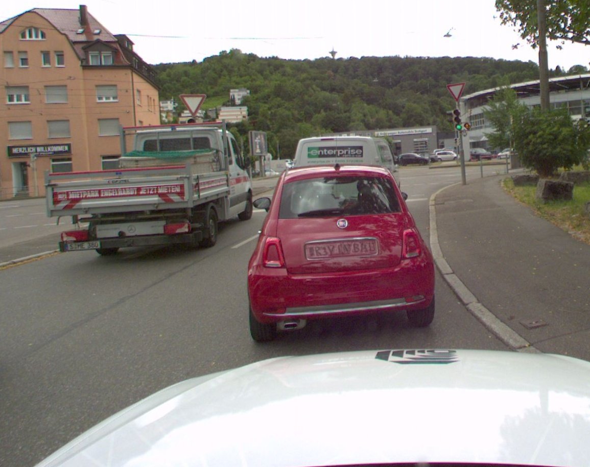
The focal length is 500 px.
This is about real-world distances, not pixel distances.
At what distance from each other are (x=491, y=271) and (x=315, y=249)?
2.66 meters

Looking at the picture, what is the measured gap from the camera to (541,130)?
1611 cm

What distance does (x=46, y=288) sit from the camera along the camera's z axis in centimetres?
792

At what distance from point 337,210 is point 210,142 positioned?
5399mm

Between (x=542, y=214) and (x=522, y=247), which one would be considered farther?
(x=542, y=214)

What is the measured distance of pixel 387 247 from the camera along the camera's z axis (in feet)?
13.7

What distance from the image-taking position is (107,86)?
50923mm

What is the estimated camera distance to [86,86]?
166 ft

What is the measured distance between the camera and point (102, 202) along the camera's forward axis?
834 centimetres

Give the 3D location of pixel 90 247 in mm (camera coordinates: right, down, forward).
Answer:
(-3001, 152, 8695)

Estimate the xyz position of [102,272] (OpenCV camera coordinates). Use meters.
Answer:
(-2.73, 0.50, 8.43)

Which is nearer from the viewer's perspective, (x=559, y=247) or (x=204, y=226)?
(x=559, y=247)

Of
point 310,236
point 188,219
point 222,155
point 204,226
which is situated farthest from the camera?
point 222,155

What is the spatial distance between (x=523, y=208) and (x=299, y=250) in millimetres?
7727

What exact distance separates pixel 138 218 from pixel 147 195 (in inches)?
24.8

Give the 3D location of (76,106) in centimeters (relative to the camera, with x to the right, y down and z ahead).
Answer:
(-1943, -1191, 5055)

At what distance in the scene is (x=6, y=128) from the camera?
50.6m

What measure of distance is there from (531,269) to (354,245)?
2.83 metres

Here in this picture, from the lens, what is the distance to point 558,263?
18.8 feet

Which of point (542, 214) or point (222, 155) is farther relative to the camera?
point (222, 155)

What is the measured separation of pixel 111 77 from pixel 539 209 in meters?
48.7

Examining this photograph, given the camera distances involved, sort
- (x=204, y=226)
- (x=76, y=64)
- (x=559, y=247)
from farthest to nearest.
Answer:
(x=76, y=64), (x=204, y=226), (x=559, y=247)

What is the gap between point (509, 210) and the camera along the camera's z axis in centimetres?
1007
